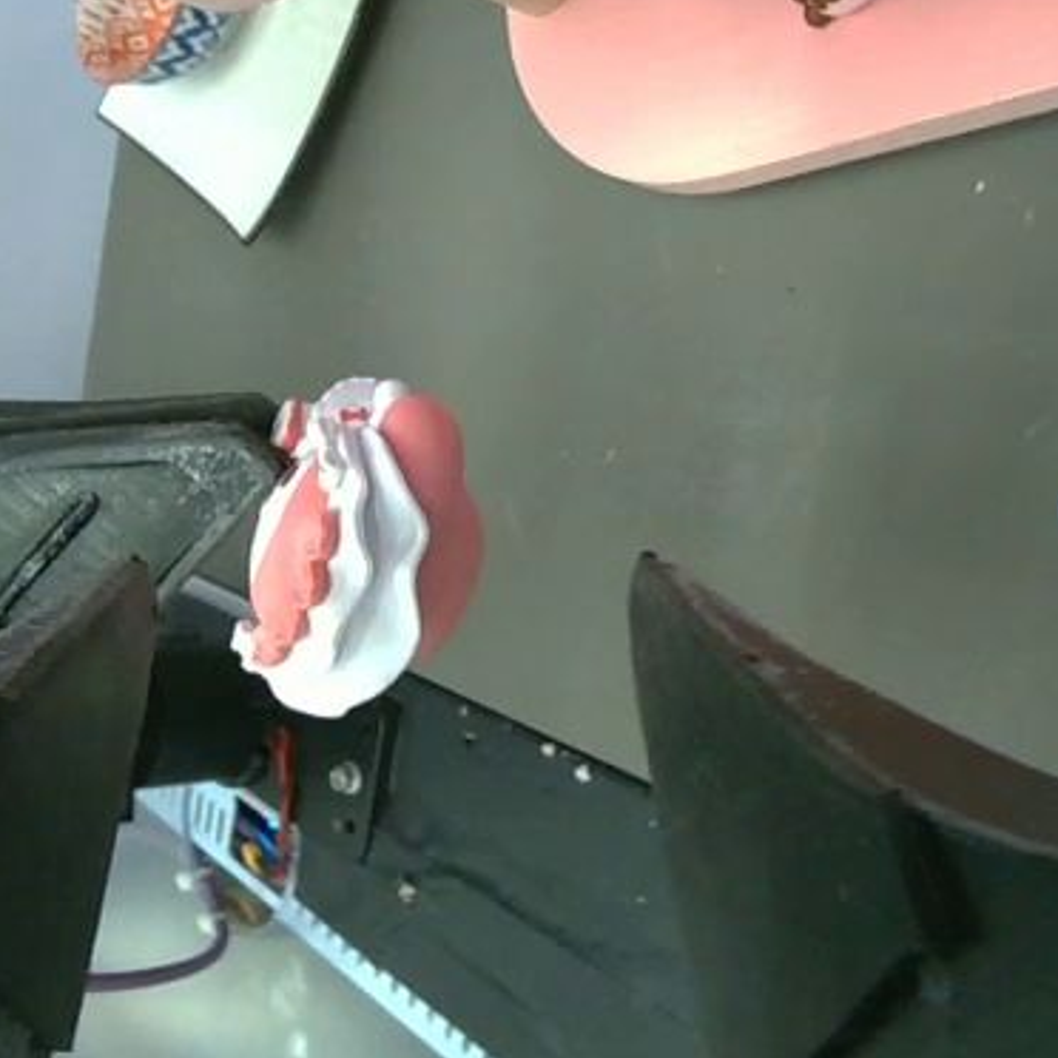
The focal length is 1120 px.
Q: Do you know how wide the pink toy at column 368, row 553 is, in centimeters?
A: 4
Q: From end to end, how long is the pink toy at column 368, row 553, in centimeters?
A: 6
Q: How far is the pink toy at column 368, row 553 from me, looking through this camera, in centimeters?
A: 17
